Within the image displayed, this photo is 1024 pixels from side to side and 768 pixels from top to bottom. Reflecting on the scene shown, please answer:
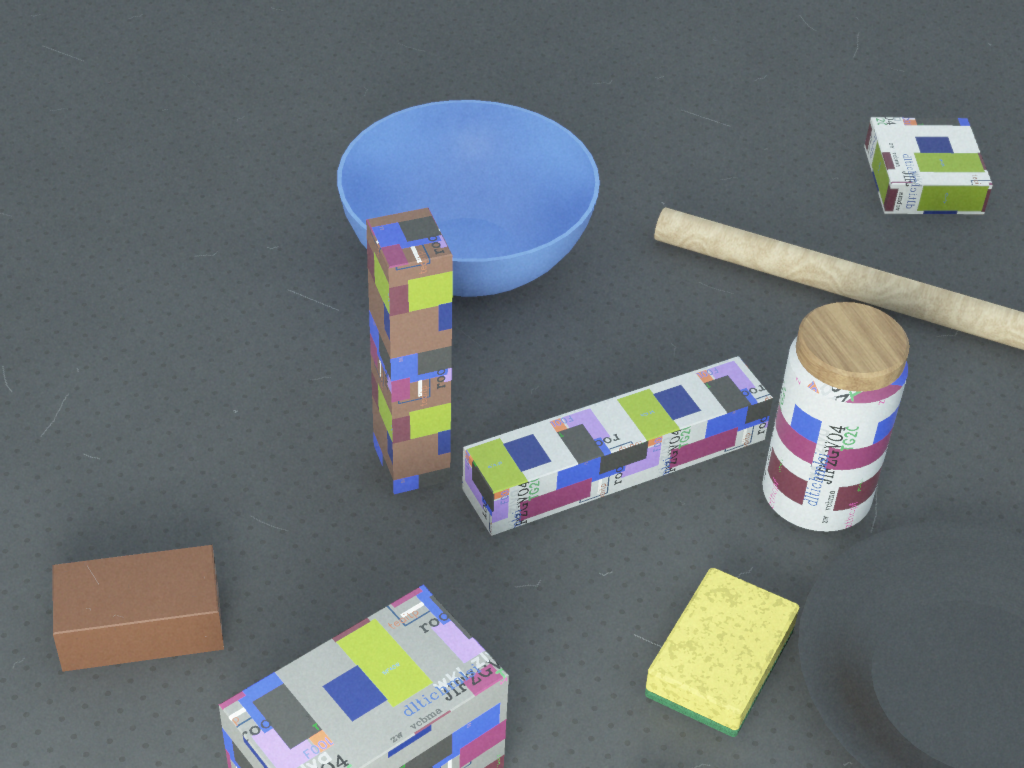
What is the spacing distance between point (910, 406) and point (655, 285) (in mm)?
203

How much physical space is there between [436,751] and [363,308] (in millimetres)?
421

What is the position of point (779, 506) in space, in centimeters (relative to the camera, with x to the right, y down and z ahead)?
(16.7, 7.7, 105.3)

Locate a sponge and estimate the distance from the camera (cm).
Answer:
(721, 651), 95.6 cm

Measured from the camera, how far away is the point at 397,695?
0.840m

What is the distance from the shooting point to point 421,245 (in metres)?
0.947

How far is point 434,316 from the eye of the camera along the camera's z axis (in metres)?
0.970

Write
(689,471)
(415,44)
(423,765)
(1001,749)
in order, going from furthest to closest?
(415,44)
(689,471)
(1001,749)
(423,765)

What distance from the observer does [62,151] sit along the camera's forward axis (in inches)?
51.43

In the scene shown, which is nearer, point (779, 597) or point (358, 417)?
point (779, 597)

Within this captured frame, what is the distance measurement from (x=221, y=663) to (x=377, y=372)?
0.198 meters

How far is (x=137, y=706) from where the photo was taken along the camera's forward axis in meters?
0.947

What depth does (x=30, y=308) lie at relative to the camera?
1178mm

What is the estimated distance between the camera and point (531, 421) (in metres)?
1.116

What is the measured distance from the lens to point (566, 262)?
48.53 inches

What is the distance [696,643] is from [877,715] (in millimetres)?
109

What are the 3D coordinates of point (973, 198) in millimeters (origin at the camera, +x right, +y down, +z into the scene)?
(350, -141, 1277)

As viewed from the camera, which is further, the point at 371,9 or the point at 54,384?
the point at 371,9
